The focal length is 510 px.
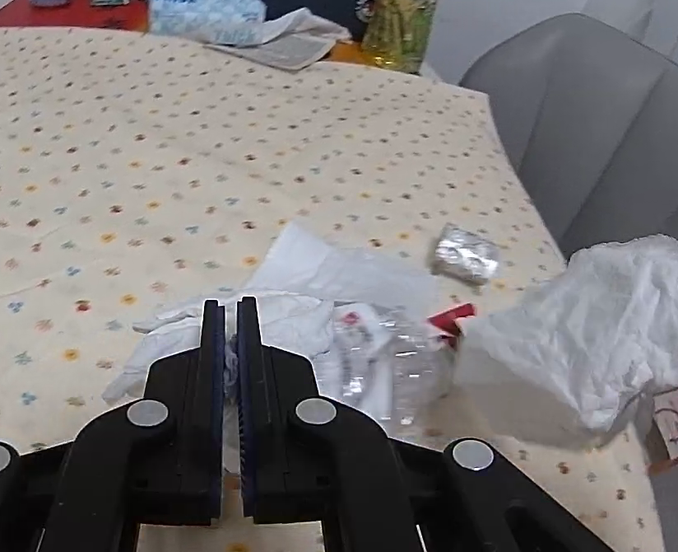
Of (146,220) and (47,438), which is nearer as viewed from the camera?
(47,438)

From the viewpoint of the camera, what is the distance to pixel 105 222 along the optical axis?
29.6cm

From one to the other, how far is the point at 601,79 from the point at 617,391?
636 mm

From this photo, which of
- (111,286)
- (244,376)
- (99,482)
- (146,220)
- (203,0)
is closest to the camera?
(99,482)

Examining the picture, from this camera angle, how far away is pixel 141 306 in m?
0.261

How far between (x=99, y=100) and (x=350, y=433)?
1.383ft

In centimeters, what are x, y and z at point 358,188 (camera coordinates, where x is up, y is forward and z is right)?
(6.9, 40.2, 1.6)

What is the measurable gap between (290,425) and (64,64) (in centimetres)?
50.7

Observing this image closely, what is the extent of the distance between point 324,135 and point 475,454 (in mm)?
406

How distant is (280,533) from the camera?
199 millimetres

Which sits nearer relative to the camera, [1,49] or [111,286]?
[111,286]

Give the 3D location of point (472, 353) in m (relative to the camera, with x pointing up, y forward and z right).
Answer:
(-0.034, 0.209, 0.057)

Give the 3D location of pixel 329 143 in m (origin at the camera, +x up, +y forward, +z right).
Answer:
(0.117, 0.442, -0.007)

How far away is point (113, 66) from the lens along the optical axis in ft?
1.499

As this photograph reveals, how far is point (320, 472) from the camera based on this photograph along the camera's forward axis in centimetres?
7.6

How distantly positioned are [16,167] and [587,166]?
70.1 centimetres

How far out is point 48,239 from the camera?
0.894ft

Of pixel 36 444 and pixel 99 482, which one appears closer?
pixel 99 482

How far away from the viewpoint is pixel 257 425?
0.270ft

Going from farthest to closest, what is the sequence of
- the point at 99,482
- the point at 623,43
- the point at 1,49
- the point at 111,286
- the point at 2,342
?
the point at 623,43
the point at 1,49
the point at 111,286
the point at 2,342
the point at 99,482

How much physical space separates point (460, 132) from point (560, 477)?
1.284ft

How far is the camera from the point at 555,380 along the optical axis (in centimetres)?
17.8

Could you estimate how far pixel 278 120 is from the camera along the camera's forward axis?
0.450 metres
